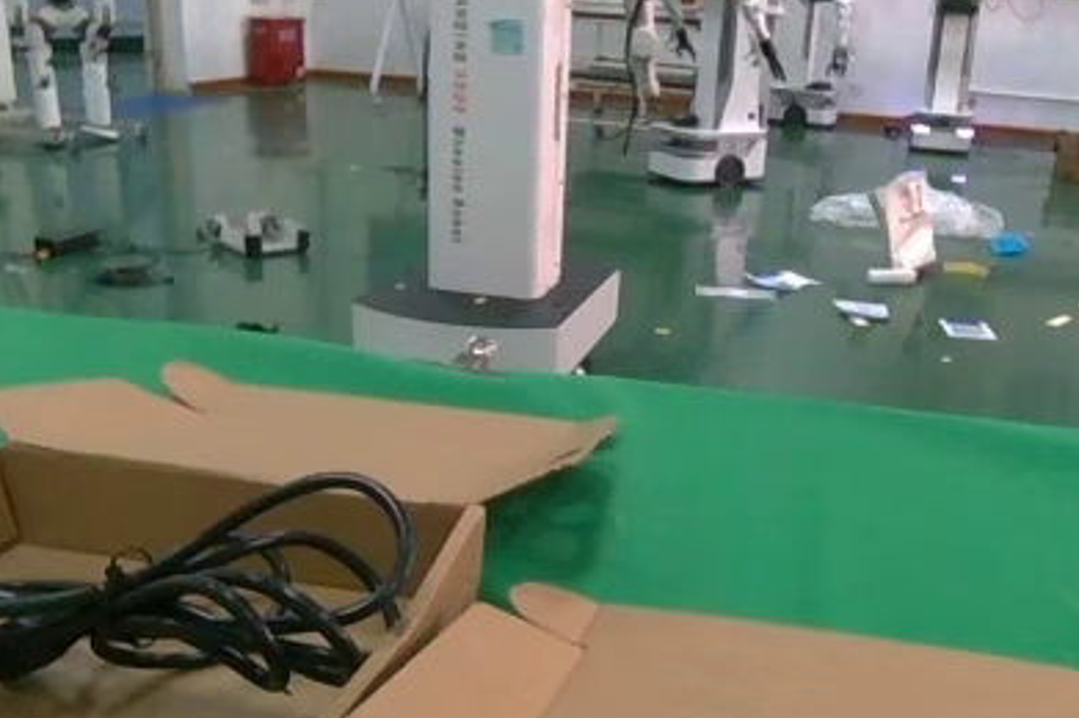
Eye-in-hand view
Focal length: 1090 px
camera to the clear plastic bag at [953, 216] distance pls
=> 483.3 centimetres
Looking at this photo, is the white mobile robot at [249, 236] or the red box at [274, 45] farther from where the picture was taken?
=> the red box
